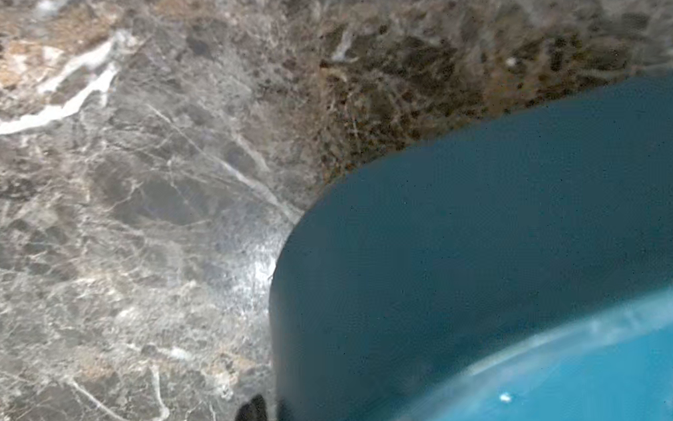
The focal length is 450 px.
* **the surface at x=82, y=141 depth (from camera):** 15 centimetres
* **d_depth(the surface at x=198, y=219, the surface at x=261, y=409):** 8 centimetres
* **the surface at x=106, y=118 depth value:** 15 centimetres
